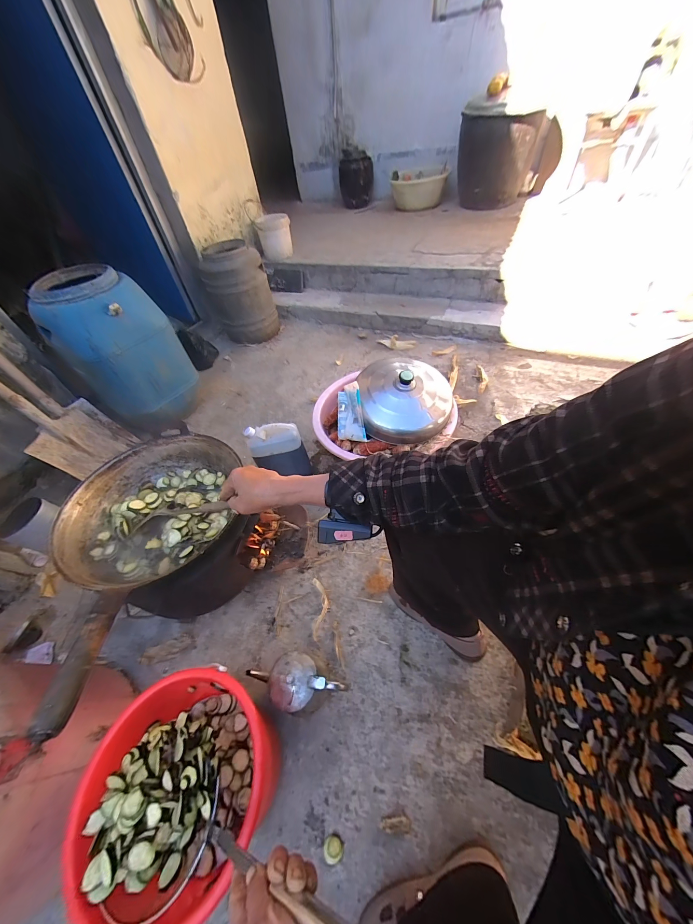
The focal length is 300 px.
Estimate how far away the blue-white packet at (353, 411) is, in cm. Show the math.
Opposite edges: (348, 383), (357, 441)
Real size: about 17.1 cm
Size in the image = sqrt((357 - 348)^2 + (441 - 383)^2) = 59 px
Distance = focal length * real size / size in the image = 300 * 17.1 / 59 = 86.9 cm
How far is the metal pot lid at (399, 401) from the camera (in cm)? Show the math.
Opposite edges: (360, 401), (453, 401)
Real size: about 27.5 cm
Size in the image = 453 - 360 = 93 px
Distance = focal length * real size / size in the image = 300 * 27.5 / 93 = 88.7 cm
